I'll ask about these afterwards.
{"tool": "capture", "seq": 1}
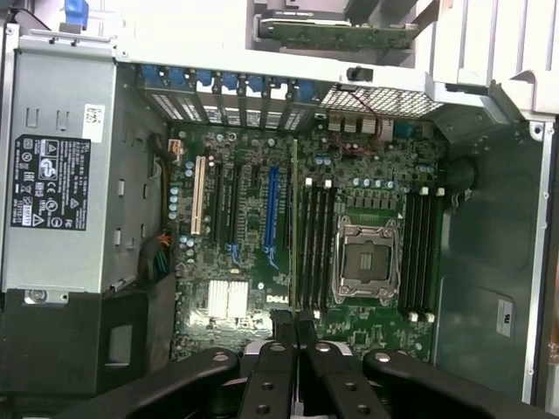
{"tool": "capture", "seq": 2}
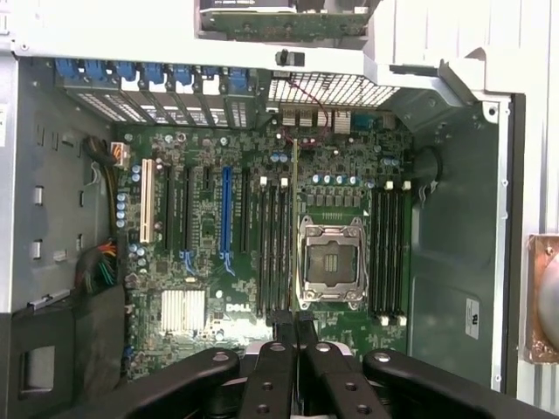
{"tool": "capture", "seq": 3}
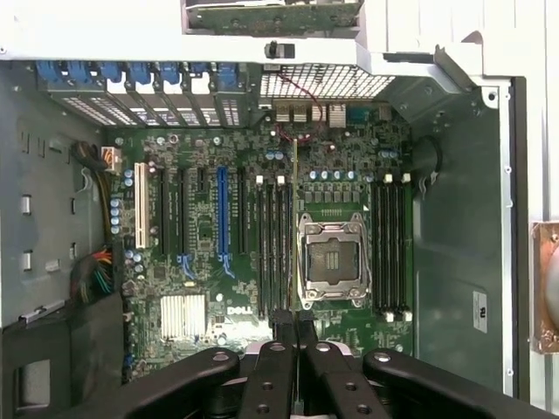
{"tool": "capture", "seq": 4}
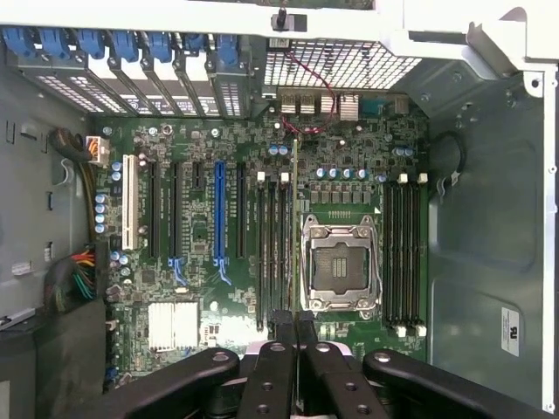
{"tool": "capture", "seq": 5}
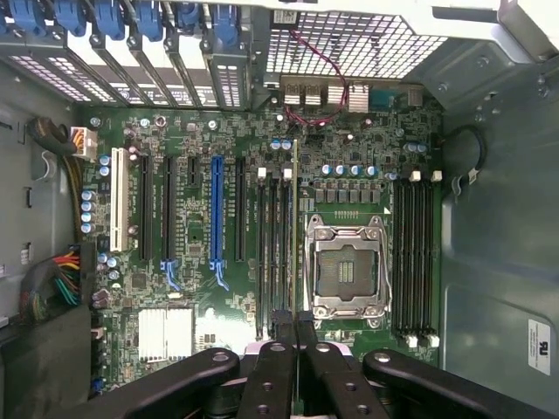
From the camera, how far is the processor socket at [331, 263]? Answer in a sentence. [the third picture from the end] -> I'd estimate 37.1 cm.
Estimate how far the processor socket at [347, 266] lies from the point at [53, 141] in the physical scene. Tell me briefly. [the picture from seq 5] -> Around 25.1 cm.
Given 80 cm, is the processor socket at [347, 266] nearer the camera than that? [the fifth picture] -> Yes
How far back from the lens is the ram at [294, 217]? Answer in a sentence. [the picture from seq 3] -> That's 36.3 cm.
